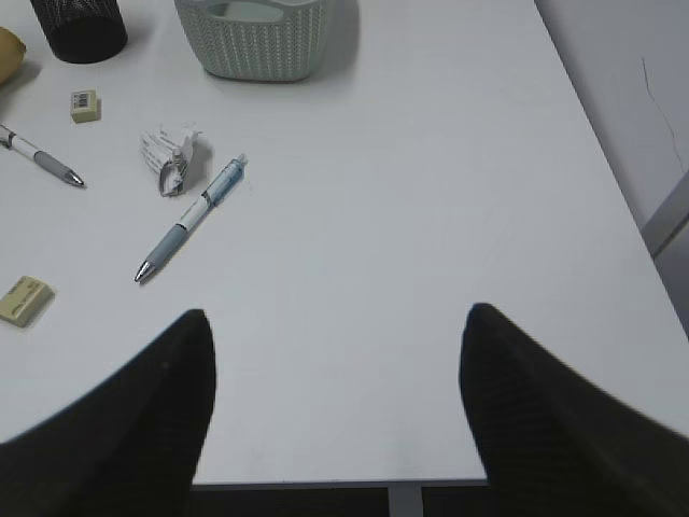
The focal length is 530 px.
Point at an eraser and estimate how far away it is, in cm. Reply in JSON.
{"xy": [29, 293], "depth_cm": 36.9}
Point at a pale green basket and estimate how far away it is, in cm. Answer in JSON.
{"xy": [250, 40], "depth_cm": 49.0}
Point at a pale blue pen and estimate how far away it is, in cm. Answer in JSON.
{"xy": [233, 172], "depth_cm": 45.1}
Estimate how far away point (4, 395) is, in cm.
33.7
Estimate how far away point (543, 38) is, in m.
0.594
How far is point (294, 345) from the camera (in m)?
0.363
